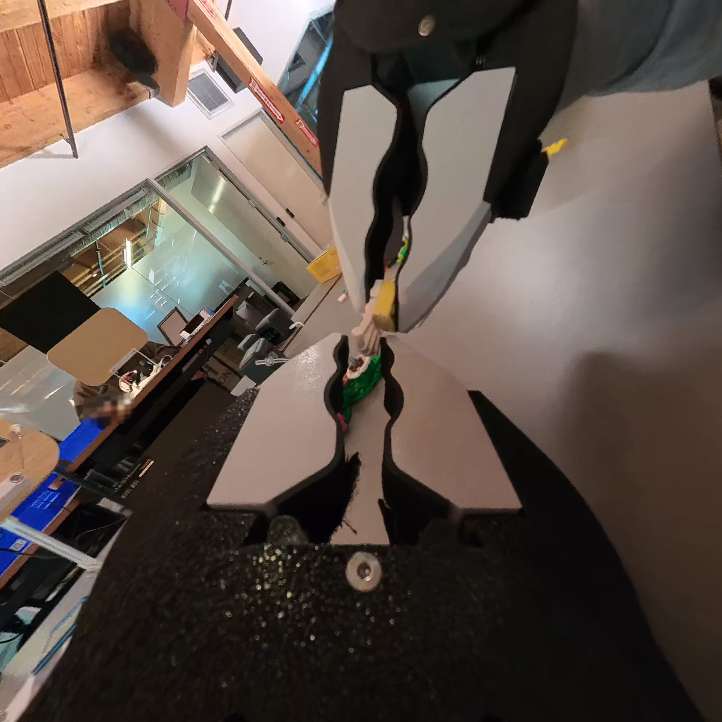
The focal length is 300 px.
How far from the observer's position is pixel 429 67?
11.6 centimetres

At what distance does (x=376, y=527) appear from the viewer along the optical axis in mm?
168

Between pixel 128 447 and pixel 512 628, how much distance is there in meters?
1.844

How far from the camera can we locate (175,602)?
0.046 meters

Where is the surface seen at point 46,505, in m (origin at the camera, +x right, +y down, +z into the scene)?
(-1.369, 0.629, 1.317)

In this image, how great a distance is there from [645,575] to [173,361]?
1828mm

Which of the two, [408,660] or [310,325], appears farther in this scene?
[310,325]

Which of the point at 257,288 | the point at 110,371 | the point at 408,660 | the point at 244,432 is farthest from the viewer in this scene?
the point at 257,288

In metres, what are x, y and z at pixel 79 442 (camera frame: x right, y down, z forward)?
(-1.452, 0.419, 1.564)

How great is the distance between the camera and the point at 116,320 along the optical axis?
4.780 ft

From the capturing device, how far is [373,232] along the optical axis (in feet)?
0.405

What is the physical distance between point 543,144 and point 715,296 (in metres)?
0.363

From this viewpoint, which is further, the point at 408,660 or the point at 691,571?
the point at 691,571

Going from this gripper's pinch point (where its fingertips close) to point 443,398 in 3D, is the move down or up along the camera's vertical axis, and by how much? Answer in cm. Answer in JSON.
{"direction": "down", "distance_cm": 2.1}

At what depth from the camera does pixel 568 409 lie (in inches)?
5.46

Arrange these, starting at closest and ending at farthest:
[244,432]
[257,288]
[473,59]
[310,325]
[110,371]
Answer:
[244,432]
[473,59]
[310,325]
[110,371]
[257,288]

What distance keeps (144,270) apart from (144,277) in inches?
3.78

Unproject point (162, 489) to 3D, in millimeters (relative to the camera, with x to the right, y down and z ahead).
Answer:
(-43, 28, 66)

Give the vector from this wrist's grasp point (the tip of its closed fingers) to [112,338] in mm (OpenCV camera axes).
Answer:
(-1187, -97, 1302)

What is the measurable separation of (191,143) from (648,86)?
16.745ft

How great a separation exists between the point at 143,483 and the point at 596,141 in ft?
2.622

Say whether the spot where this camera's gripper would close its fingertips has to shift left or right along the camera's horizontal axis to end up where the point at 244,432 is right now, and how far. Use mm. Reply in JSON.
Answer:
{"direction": "left", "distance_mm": 31}

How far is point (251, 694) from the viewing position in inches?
1.50

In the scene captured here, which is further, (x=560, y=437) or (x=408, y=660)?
(x=560, y=437)

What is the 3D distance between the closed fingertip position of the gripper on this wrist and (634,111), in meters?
0.360

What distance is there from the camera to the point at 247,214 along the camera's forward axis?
455.7 cm

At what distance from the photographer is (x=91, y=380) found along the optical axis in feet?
4.559
